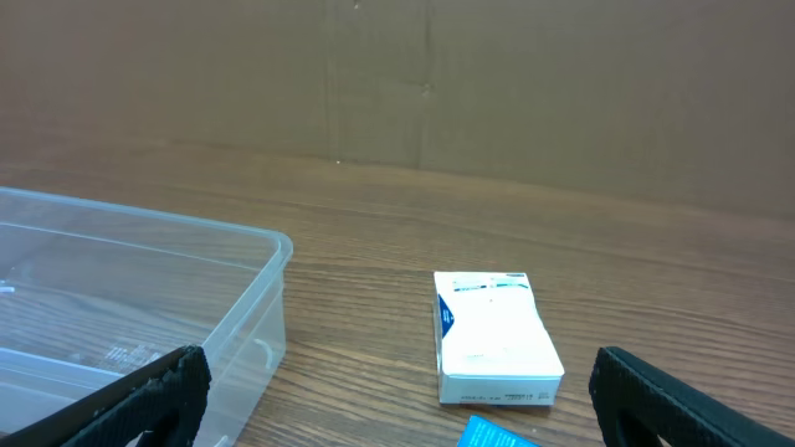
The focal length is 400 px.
Is the white box near x=498, y=361 small enough across to fit a 0.051 m opening?
nope

